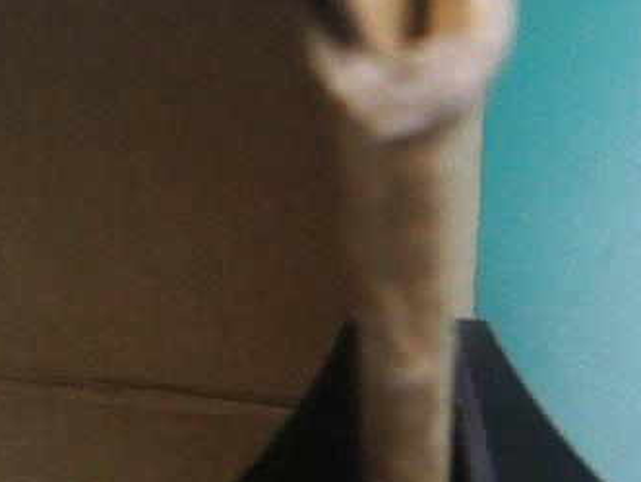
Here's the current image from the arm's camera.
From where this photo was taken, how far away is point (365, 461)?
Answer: approximately 8.8cm
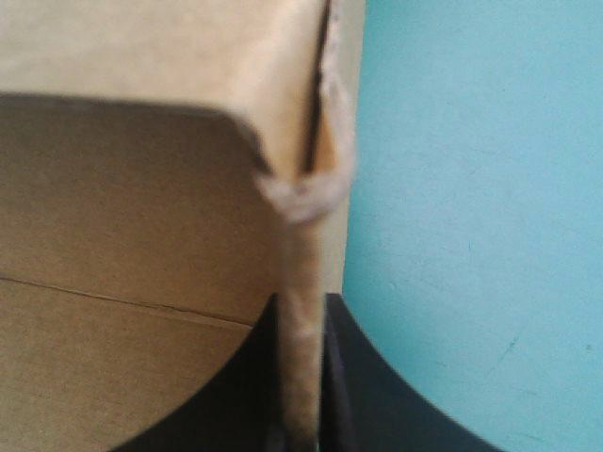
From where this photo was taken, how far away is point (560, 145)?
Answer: approximately 26.4cm
